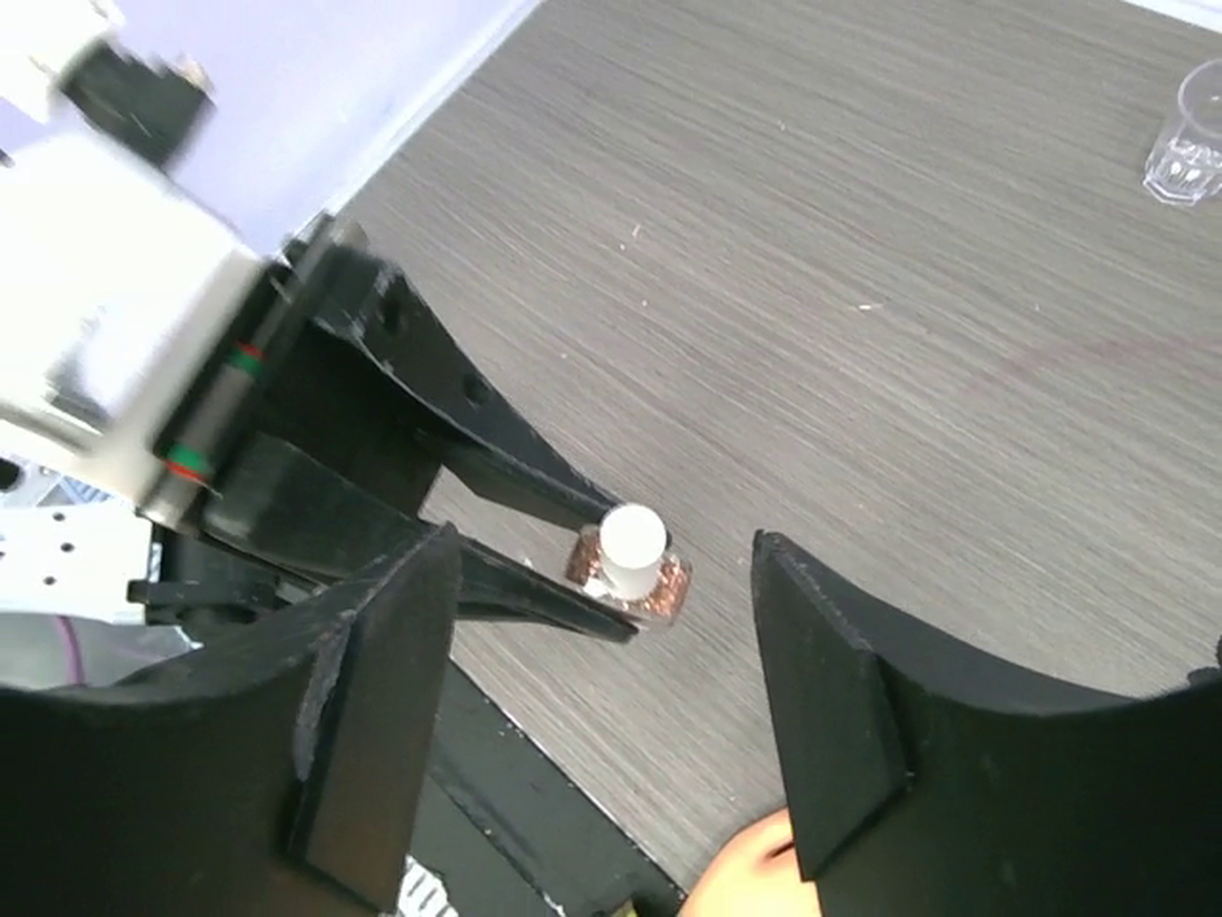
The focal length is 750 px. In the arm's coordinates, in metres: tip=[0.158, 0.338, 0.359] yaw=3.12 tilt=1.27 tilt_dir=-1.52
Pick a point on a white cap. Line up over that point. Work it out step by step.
White cap: at (632, 533)
Spot straight below the gripper: (635, 586)
Error right in the image: about 0.001 m
Error up in the image: about 0.010 m
Image right, in the arm's axes = (cos(yaw), sin(yaw)) = (cos(3.12), sin(3.12)) = (-1.000, 0.022)
Image up, in the arm's axes = (-sin(yaw), cos(yaw)) = (-0.022, -1.000)
Move = error right * image right + error up * image up = 0.001 * (-1.000, 0.022) + 0.010 * (-0.022, -1.000) = (-0.001, -0.010) m
New position = tip + move = (0.158, 0.338) + (-0.001, -0.010) = (0.157, 0.328) m
Distance to move = sqrt((-0.001)^2 + (-0.010)^2) = 0.010 m
Lined up before moving (within 0.02 m)? 0.010 < 0.02, so yes
